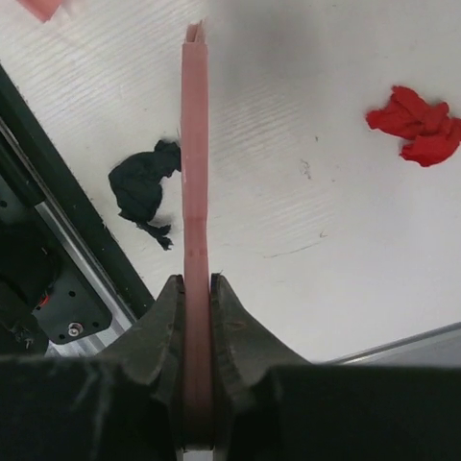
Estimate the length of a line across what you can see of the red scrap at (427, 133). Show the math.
Physical size ≈ 5.7 cm
Endpoints: (390, 97), (450, 155)
Apparent size = √((450 − 390)² + (155 − 97)²) = 83 px
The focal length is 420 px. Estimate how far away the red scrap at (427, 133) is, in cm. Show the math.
Depth = focal length × physical size ÷ apparent size = 420 × 5.7 ÷ 83 = 28.8 cm
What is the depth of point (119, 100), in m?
0.299
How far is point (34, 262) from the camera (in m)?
0.328
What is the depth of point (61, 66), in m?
0.289
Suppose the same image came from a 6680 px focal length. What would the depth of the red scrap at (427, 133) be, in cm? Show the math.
Depth = focal length × physical size ÷ apparent size = 6680 × 5.7 ÷ 83 = 458.7 cm
